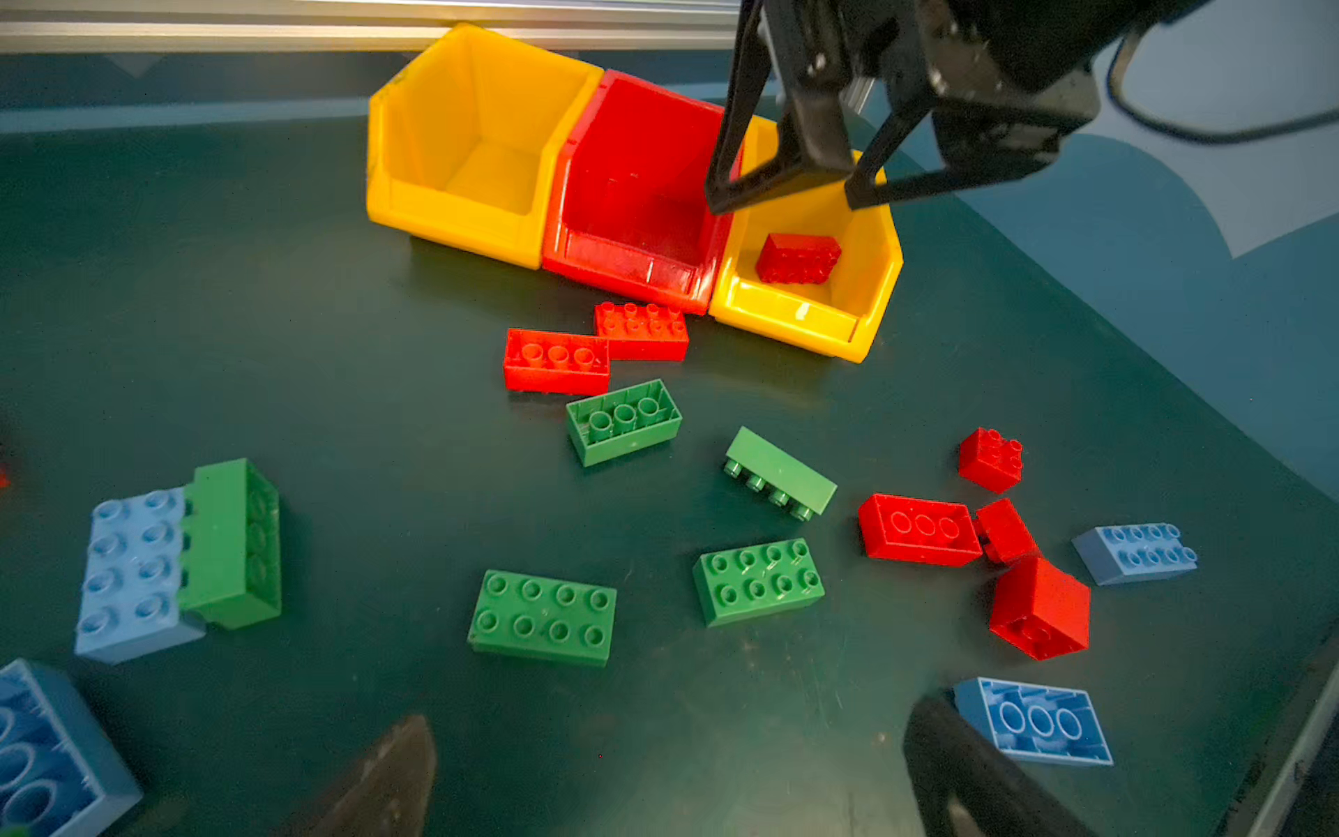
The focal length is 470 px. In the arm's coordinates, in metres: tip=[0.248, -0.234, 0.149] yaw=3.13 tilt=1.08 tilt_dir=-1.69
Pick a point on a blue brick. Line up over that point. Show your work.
Blue brick: pixel (132, 623)
Spot straight below the gripper: (590, 773)
Gap right in the image ≈ -0.188 m
Gap up in the image ≈ 0.046 m
Image right, in the arm's axes = (cos(yaw), sin(yaw)) = (cos(3.13), sin(3.13)) = (-1.000, 0.012)
Image up, in the arm's axes = (-sin(yaw), cos(yaw)) = (-0.012, -1.000)
Move = gap right × image right + gap up × image up = -0.188 × (-1.000, 0.012) + 0.046 × (-0.012, -1.000) = (0.187, -0.048) m
Goal = tip + move = (0.248, -0.234) + (0.187, -0.048) = (0.435, -0.282) m
Distance to move = √(0.187² + (-0.048)²) = 0.193 m
Already lined up (within 0.02 m)? 0.193 ≥ 0.02, so no
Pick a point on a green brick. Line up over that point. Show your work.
Green brick: pixel (537, 617)
Spot straight below the gripper: (590, 773)
Gap right in the image ≈ -0.031 m
Gap up in the image ≈ 0.057 m
Image right, in the arm's axes = (cos(yaw), sin(yaw)) = (cos(3.13), sin(3.13)) = (-1.000, 0.012)
Image up, in the arm's axes = (-sin(yaw), cos(yaw)) = (-0.012, -1.000)
Move = gap right × image right + gap up × image up = -0.031 × (-1.000, 0.012) + 0.057 × (-0.012, -1.000) = (0.030, -0.057) m
Goal = tip + move = (0.248, -0.234) + (0.030, -0.057) = (0.278, -0.291) m
Distance to move = √(0.030² + (-0.057)²) = 0.064 m
Already lined up (within 0.02 m)? 0.064 ≥ 0.02, so no
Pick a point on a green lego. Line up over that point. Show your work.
Green lego: pixel (760, 579)
Spot straight below the gripper: (590, 773)
Gap right in the image ≈ 0.079 m
Gap up in the image ≈ 0.079 m
Image right, in the arm's axes = (cos(yaw), sin(yaw)) = (cos(3.13), sin(3.13)) = (-1.000, 0.012)
Image up, in the arm's axes = (-sin(yaw), cos(yaw)) = (-0.012, -1.000)
Move = gap right × image right + gap up × image up = 0.079 × (-1.000, 0.012) + 0.079 × (-0.012, -1.000) = (-0.080, -0.078) m
Goal = tip + move = (0.248, -0.234) + (-0.080, -0.078) = (0.168, -0.312) m
Distance to move = √((-0.080)² + (-0.078)²) = 0.112 m
Already lined up (within 0.02 m)? 0.112 ≥ 0.02, so no
